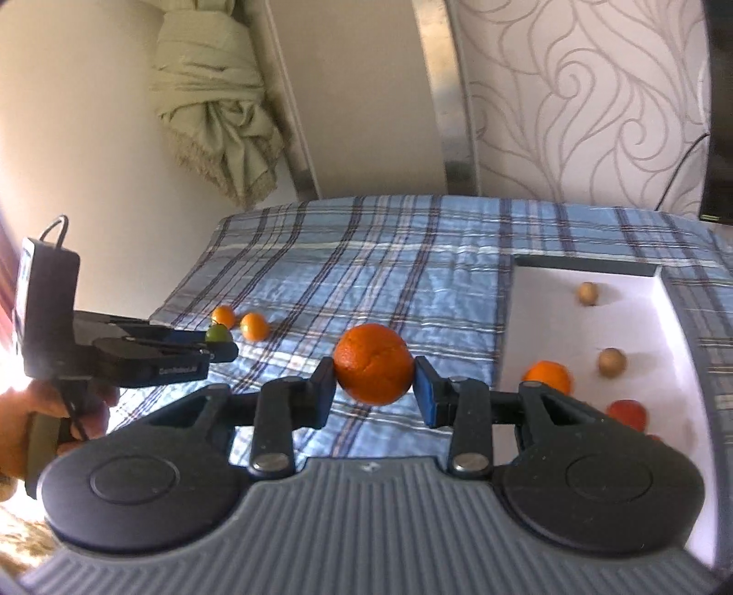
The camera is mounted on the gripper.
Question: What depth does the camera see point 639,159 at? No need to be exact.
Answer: About 46 cm.

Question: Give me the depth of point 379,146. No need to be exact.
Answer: About 61 cm.

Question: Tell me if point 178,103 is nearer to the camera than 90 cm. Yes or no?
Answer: Yes.

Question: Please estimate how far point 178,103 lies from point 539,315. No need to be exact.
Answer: About 68 cm.

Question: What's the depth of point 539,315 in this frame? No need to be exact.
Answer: About 30 cm.

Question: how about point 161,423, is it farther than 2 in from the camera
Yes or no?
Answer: Yes.

